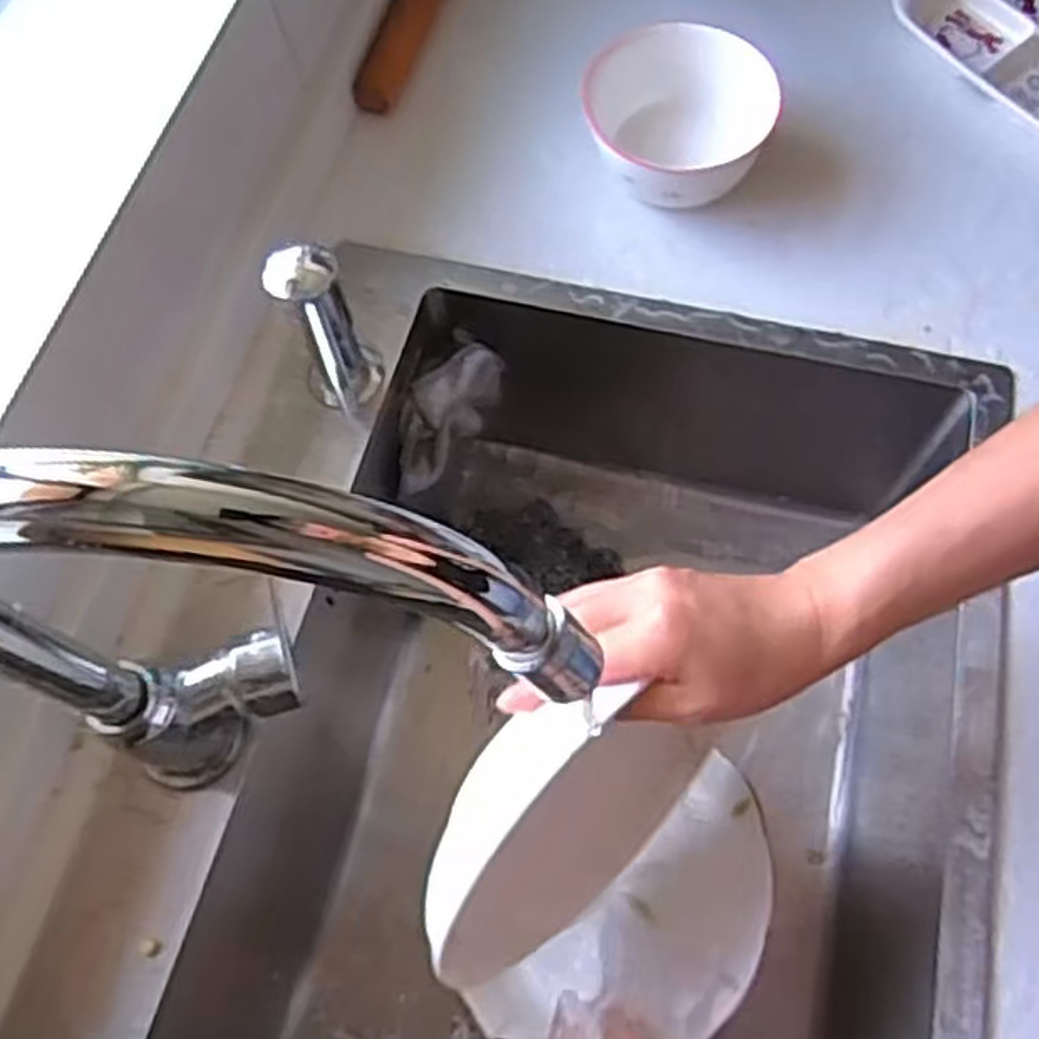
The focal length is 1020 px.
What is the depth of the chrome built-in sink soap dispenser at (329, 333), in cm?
58.1
